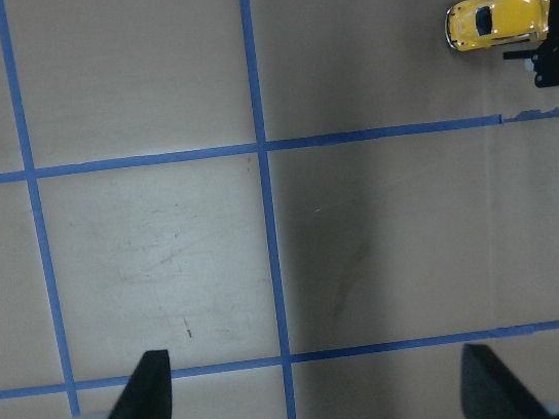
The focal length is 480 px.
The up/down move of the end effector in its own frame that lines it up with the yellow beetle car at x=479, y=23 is 18.2 cm up.
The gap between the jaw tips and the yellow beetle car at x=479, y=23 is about 41.0 cm.
